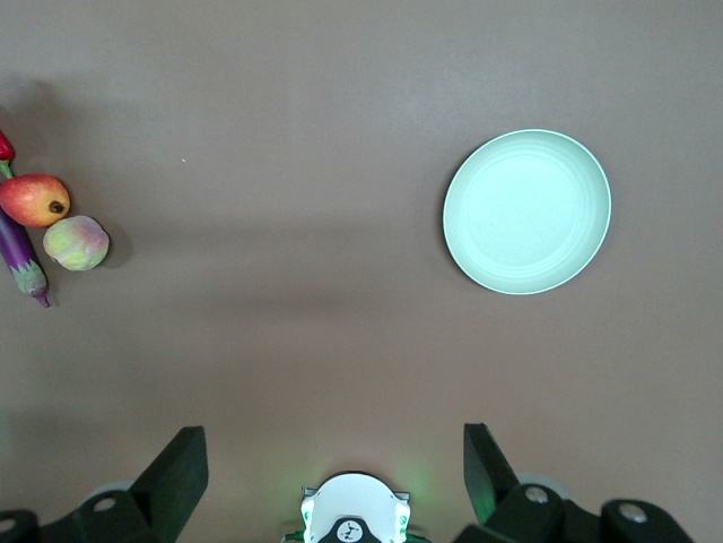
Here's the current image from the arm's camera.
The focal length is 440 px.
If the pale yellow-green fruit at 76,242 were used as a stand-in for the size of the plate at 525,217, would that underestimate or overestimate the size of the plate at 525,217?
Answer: Underestimate.
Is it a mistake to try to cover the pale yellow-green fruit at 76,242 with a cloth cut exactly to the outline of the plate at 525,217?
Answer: No.
